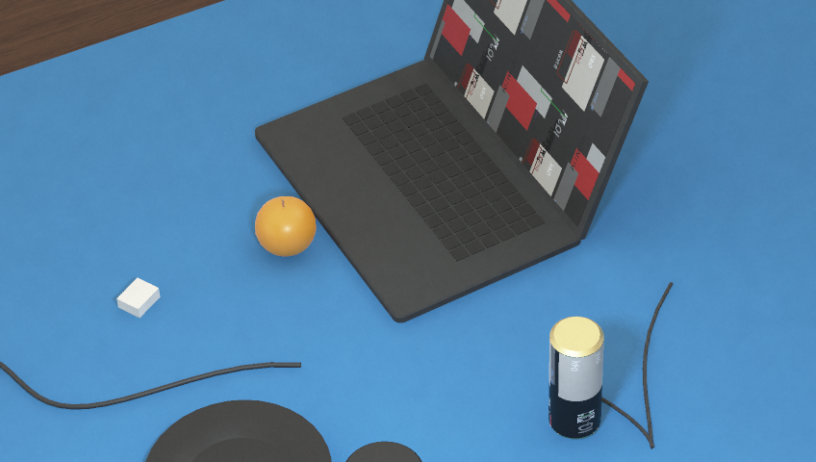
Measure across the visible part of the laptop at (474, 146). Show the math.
Real span ≈ 37.4 cm
Edge pixels: (335, 242), (618, 49)
Span in the image = sqrt((618 - 335)^2 + (242 - 49)^2) = 343 px
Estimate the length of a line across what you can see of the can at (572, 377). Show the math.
Real span ≈ 5.1 cm
Edge pixels: (550, 377), (602, 378)
Span in the image = sqrt((602 - 550)^2 + (378 - 377)^2) = 52 px
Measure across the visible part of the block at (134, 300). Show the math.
Real span ≈ 3.9 cm
Edge pixels: (125, 310), (151, 285)
Span in the image = sqrt((151 - 125)^2 + (310 - 285)^2) = 36 px
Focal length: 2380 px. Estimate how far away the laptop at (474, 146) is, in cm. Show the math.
Depth = focal length * real span / span in the image = 2380 * 37.4 / 343 = 259.5 cm
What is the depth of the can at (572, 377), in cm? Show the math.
Depth = focal length * real span / span in the image = 2380 * 5.1 / 52 = 233.4 cm
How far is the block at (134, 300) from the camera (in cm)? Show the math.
Depth = focal length * real span / span in the image = 2380 * 3.9 / 36 = 257.8 cm
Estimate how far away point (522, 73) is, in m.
2.638
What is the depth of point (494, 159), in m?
2.675
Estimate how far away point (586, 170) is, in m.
2.562
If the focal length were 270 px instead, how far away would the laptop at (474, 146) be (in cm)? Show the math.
Depth = focal length * real span / span in the image = 270 * 37.4 / 343 = 29.4 cm
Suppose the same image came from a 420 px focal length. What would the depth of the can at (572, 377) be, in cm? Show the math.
Depth = focal length * real span / span in the image = 420 * 5.1 / 52 = 41.2 cm
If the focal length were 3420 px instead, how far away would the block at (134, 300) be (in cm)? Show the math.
Depth = focal length * real span / span in the image = 3420 * 3.9 / 36 = 370.5 cm
